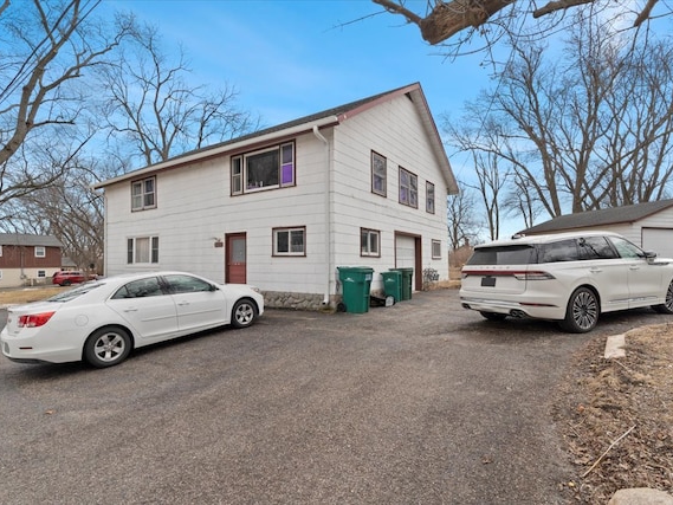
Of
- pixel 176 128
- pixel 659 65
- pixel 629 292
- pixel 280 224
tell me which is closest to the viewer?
pixel 659 65

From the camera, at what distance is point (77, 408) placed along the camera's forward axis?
409 centimetres

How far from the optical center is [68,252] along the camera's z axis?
48.8 metres

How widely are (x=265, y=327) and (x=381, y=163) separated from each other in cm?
719

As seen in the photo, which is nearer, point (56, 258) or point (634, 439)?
point (634, 439)

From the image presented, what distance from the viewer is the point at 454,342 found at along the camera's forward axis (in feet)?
20.0

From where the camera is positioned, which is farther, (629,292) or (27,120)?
(27,120)

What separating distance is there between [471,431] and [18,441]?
13.9ft

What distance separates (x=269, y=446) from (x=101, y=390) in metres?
2.99

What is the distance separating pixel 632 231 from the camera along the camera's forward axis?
19035 mm

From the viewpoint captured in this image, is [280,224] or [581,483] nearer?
[581,483]

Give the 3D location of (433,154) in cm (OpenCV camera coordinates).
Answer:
(452, -461, 1695)

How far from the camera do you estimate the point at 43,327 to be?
16.6 ft

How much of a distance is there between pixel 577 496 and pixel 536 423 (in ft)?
3.23

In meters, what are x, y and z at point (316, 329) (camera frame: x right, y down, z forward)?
(-0.44, 1.64, 7.65)

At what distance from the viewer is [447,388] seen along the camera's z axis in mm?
4130

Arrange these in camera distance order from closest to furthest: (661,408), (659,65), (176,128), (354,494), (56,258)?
(354,494), (661,408), (659,65), (176,128), (56,258)

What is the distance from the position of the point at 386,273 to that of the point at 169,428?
28.2 ft

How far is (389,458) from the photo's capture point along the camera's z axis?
2812 millimetres

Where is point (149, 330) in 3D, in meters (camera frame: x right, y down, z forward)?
(-3.28, 1.37, 6.18)

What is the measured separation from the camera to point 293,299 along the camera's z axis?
10.3 metres

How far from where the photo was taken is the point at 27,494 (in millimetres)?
2531

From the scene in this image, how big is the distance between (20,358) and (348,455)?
17.2ft
